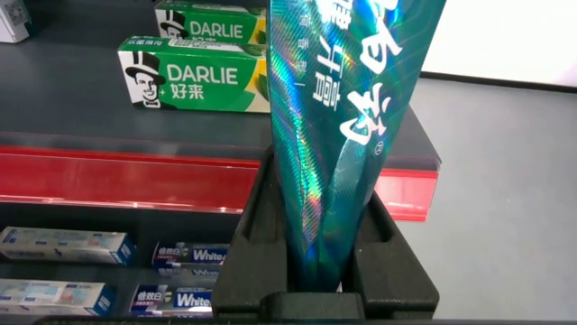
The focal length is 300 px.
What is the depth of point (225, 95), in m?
0.24
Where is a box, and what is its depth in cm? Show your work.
Pixel: (185, 73)
Edges: (192, 109), (196, 41)
Apparent size = sqrt((196 - 192)**2 + (109 - 41)**2) = 68 px
Actual size ~ 5.5 cm
Depth = focal length * actual size / apparent size = 300 * 5.5 / 68 = 24.3 cm
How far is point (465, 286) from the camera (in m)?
1.22
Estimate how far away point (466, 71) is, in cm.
227.7
